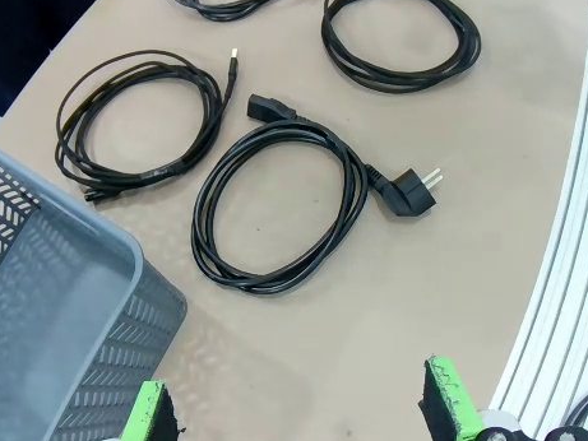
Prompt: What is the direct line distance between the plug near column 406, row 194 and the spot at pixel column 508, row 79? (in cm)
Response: The spot at pixel column 508, row 79 lies at a distance from the plug near column 406, row 194 of about 19.3 centimeters.

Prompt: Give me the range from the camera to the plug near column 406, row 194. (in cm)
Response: The distance between the lens and the plug near column 406, row 194 is 36.9 centimeters.

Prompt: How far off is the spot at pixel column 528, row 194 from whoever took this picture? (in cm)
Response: Along the camera's viewing axis, the spot at pixel column 528, row 194 is 39.0 centimeters out.

